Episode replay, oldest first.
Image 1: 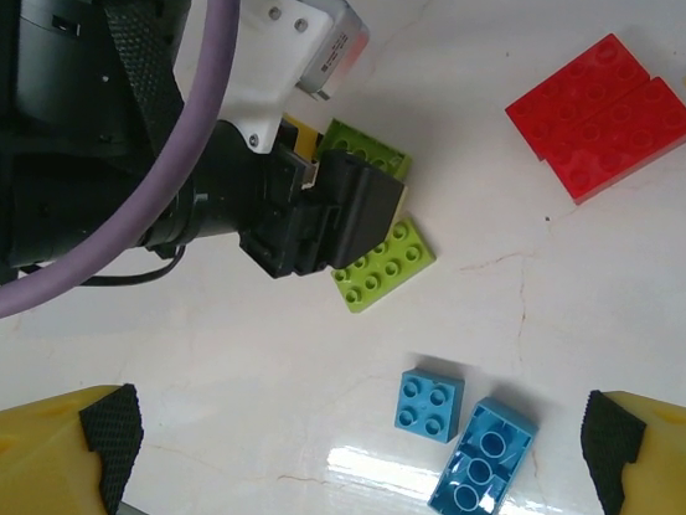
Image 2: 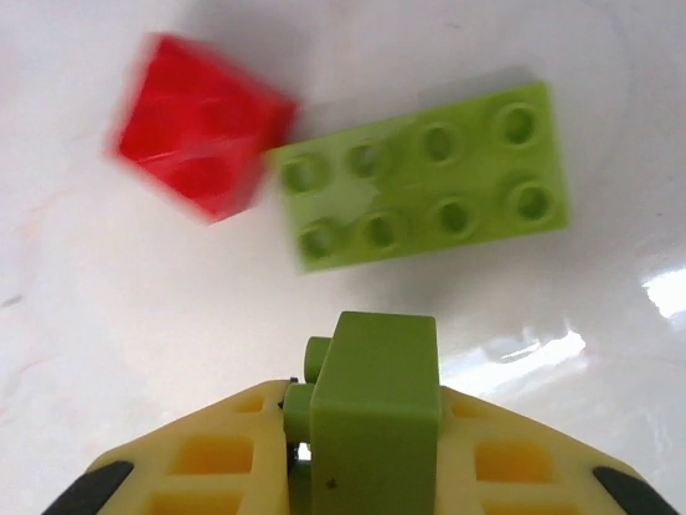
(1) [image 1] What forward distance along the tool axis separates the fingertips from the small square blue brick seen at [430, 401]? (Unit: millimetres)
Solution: 129
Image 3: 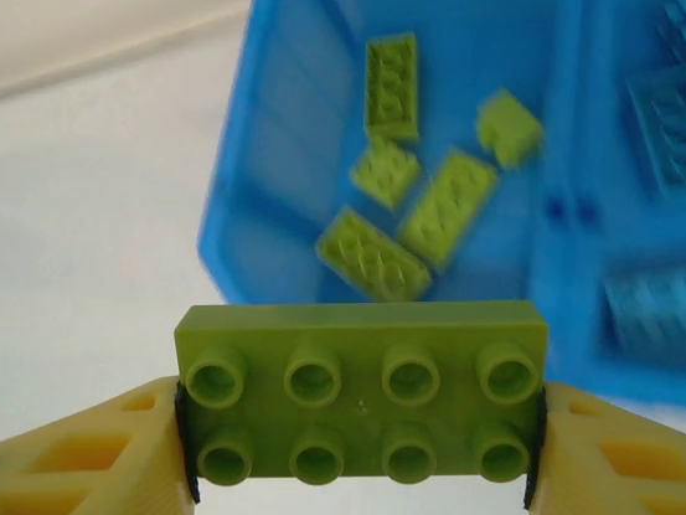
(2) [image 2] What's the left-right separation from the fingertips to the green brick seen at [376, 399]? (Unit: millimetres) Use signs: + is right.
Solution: +2
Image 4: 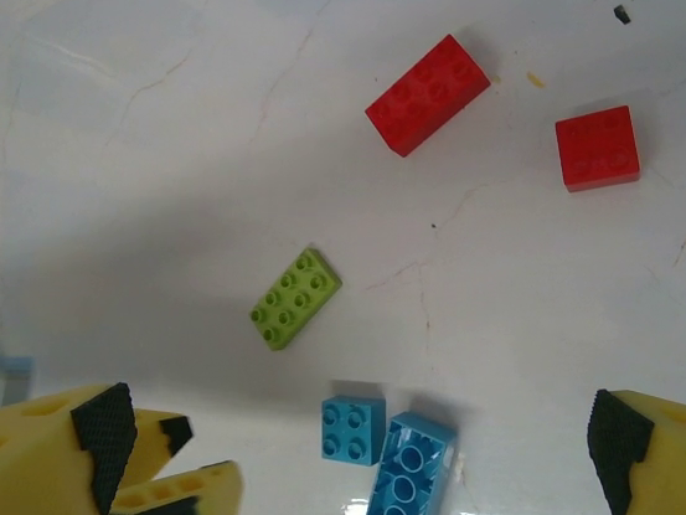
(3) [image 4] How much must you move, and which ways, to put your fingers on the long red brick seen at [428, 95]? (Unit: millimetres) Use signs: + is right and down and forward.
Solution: (+37, -22, +204)
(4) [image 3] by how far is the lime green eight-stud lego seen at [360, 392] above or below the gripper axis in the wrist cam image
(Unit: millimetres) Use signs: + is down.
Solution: -12
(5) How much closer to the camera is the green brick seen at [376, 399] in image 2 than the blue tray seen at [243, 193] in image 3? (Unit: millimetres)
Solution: 159
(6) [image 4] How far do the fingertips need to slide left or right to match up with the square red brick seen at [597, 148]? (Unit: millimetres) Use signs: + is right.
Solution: +108
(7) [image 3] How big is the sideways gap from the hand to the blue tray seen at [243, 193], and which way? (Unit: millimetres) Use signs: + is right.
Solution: -54
